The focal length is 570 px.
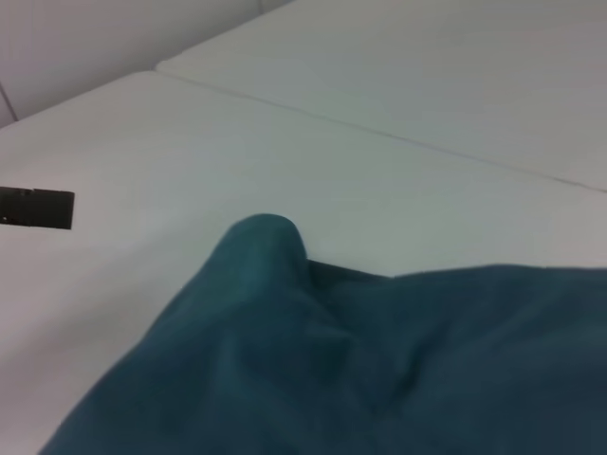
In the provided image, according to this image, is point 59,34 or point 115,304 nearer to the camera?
point 115,304

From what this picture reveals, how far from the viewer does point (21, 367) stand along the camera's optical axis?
33.0 cm

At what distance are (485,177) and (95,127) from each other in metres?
0.425

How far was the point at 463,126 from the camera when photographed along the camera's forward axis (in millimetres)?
474

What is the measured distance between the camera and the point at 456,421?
9.72 inches

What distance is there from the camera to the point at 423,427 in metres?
0.247

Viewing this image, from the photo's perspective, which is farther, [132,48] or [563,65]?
[132,48]

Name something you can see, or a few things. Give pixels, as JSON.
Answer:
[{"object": "shirt", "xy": [360, 360]}]

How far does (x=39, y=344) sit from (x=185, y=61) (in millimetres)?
507

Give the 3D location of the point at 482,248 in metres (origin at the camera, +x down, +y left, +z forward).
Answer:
(0.011, -0.103, 0.343)

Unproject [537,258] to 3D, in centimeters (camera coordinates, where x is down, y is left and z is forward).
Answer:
(1.6, -12.9, 32.7)

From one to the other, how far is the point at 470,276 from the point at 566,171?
13.2 centimetres

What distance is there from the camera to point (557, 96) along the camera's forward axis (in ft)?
1.595

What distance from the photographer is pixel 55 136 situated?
24.71 inches

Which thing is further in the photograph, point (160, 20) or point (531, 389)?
point (160, 20)

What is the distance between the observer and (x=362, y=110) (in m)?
0.536

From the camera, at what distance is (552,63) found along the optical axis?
0.539 meters

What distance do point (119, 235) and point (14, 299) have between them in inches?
3.25
